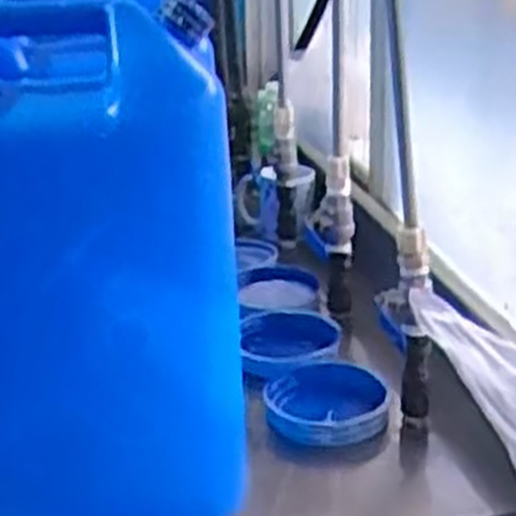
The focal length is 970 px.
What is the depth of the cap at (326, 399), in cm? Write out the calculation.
Edges: (264, 404), (390, 404)
Physical size ≈ 12.5 cm
Size in pixels = 390 - 264 = 126 px
Depth = focal length · physical size / size in pixels = 970 · 12.5 / 126 = 96.2 cm
